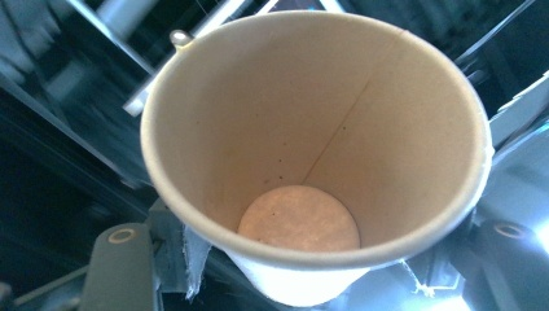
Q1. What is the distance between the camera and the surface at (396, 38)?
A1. around 66 mm

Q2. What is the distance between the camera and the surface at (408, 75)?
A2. around 67 mm

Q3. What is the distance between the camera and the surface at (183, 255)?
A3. around 68 mm

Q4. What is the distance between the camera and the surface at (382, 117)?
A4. around 79 mm

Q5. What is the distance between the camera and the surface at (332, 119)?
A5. around 90 mm

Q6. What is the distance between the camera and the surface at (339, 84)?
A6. around 81 mm

